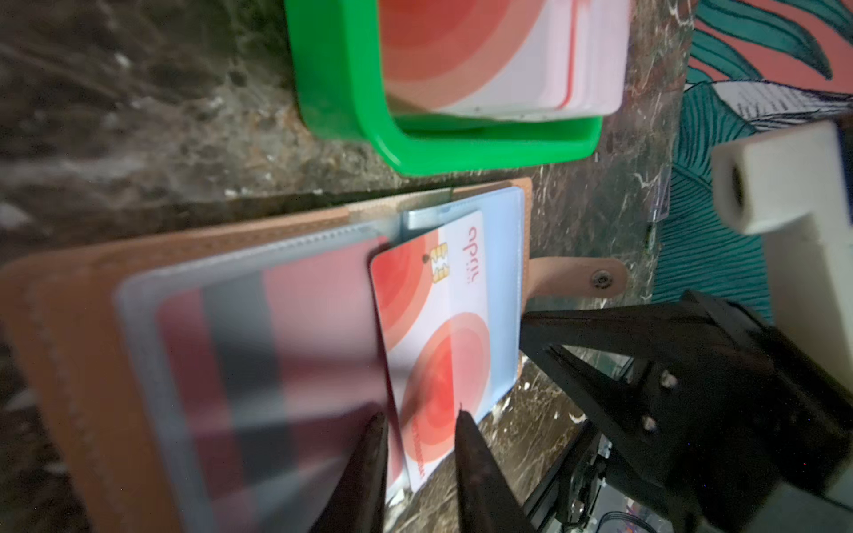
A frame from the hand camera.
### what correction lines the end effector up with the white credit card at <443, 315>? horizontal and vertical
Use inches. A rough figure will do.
right 0 inches and up 1 inch

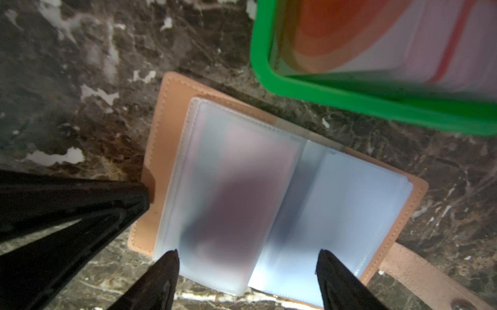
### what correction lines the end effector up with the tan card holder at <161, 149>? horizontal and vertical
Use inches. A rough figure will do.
left 2 inches and up 2 inches

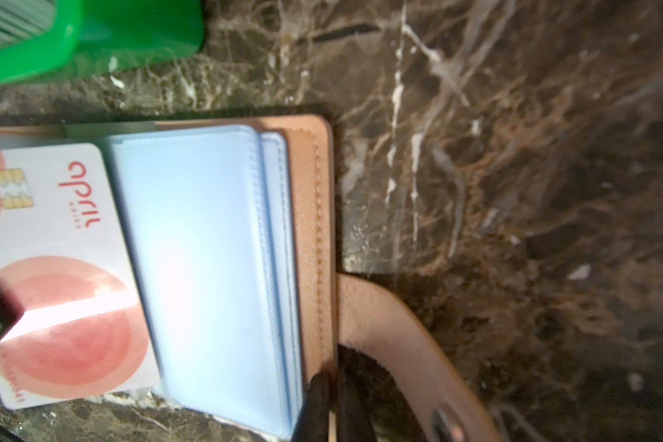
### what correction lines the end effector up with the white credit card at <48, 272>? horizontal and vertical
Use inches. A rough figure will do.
left 3 inches and up 1 inch

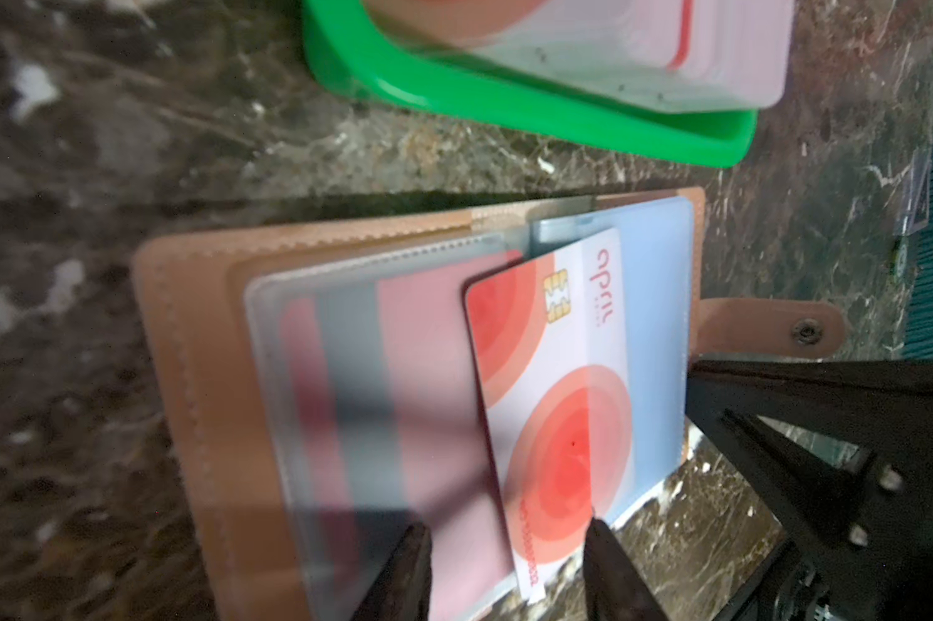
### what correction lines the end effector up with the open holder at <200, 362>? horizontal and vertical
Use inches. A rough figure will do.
left 2 inches and up 2 inches

